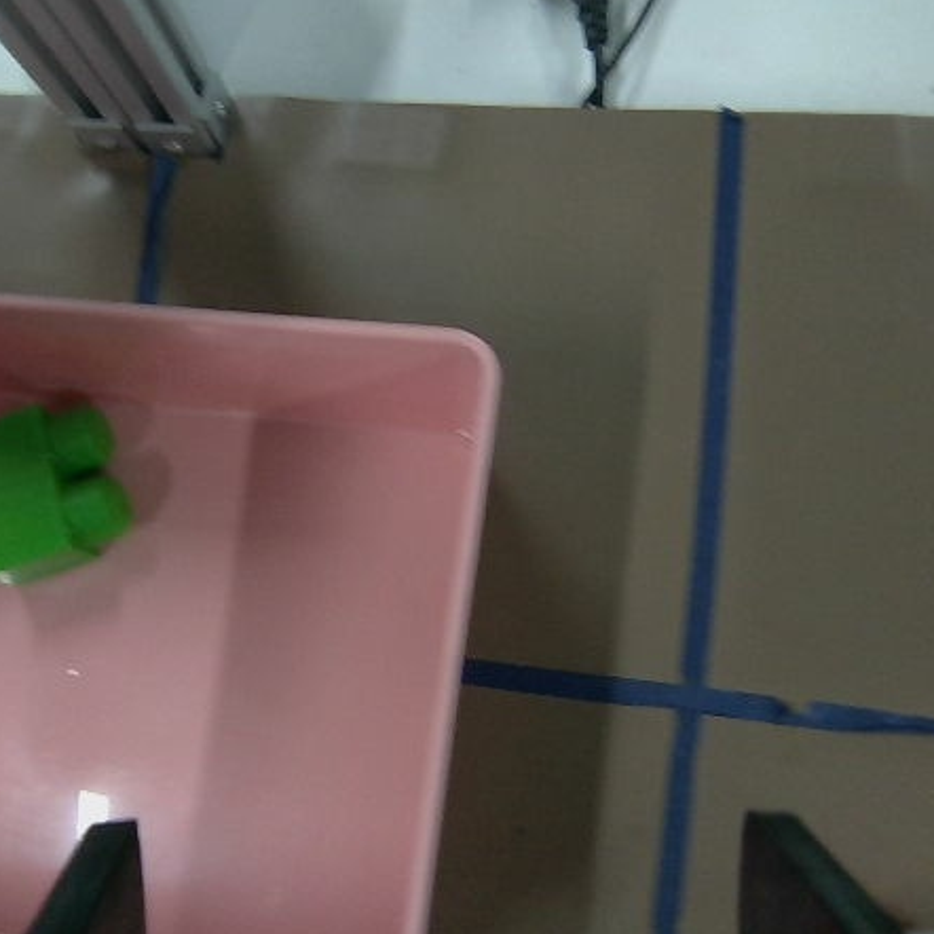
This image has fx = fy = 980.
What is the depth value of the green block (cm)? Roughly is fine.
39
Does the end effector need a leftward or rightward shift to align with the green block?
left
